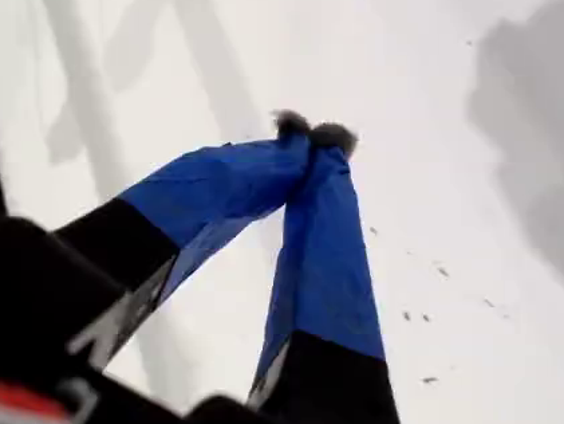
In this image, the depth of the spot at pixel (449, 23) is roughly 255 millimeters.
In this image, the depth of the spot at pixel (231, 362) is roughly 412 millimeters.
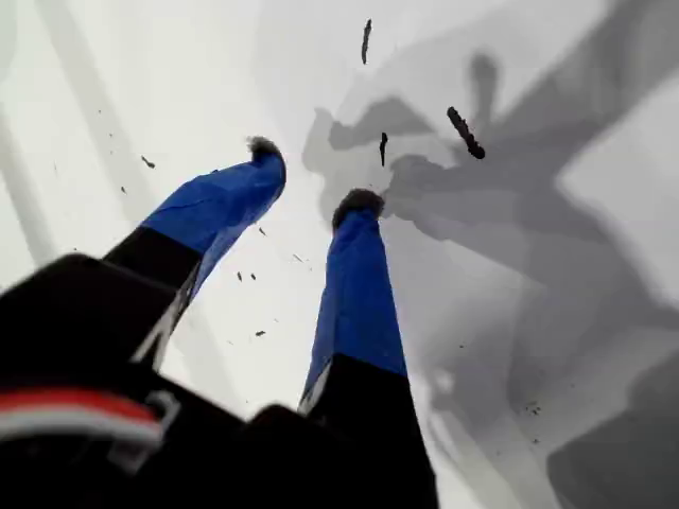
In this image, the depth of the spot at pixel (649, 383) is roughly 139 millimeters.
In this image, the depth of the spot at pixel (261, 47) is roughly 195 millimeters.
